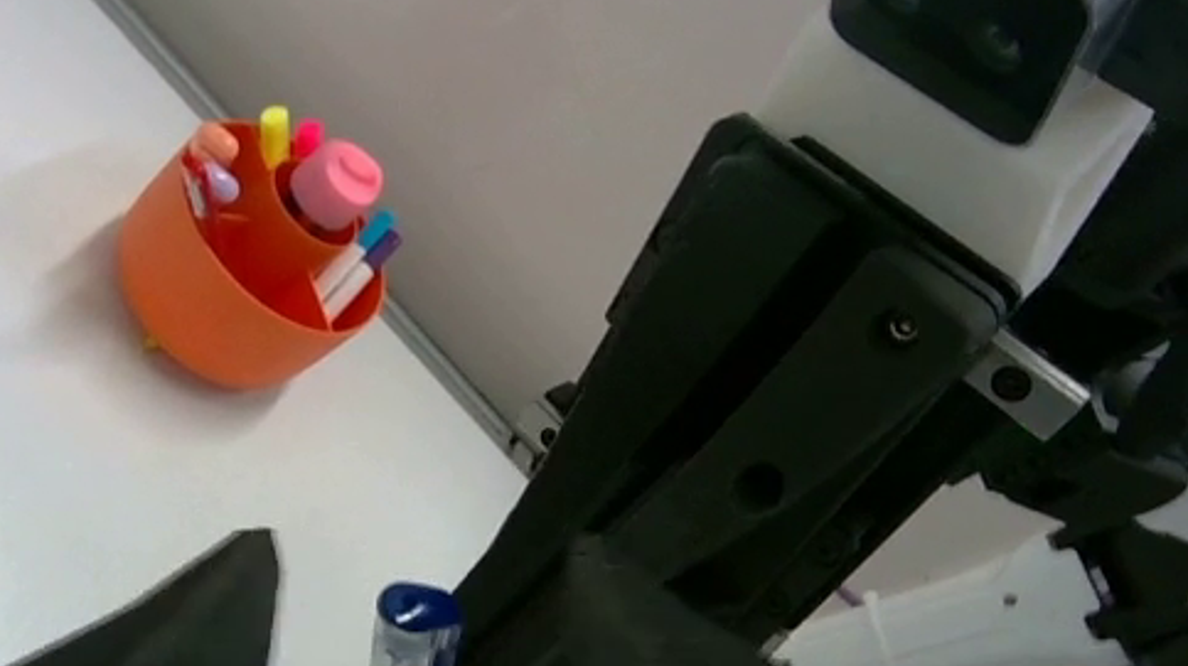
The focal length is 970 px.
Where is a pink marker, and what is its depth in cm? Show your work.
Position in the image: (335, 185)
Edge pixels: (301, 217), (365, 153)
Size in pixels = √((365 - 301)² + (217 - 153)²) = 91 px
True size ≈ 5.1 cm
Distance from the camera = focal length × true size / size in pixels = 970 × 5.1 / 91 = 54.4 cm
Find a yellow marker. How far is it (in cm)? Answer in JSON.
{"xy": [276, 119], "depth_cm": 57.8}
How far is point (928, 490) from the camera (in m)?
0.188
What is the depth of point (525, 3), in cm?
68.7
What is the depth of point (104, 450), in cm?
52.5
